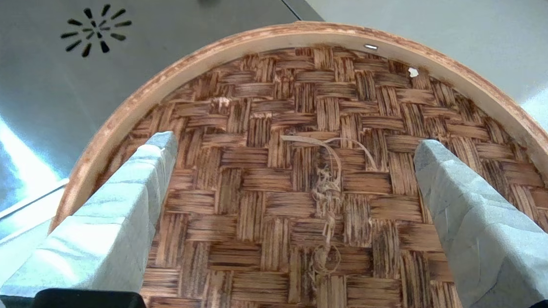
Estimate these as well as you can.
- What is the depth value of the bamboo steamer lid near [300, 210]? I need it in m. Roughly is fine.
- It's 0.15 metres away.
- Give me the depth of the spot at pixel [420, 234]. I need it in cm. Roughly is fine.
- 14 centimetres.
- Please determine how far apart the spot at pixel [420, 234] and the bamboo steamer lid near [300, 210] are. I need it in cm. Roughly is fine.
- Straight line: 6 centimetres.
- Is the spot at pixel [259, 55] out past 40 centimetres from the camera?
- No.
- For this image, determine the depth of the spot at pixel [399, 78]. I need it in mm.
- The spot at pixel [399, 78] sits about 190 millimetres away.
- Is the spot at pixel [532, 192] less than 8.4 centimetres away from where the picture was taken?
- No.
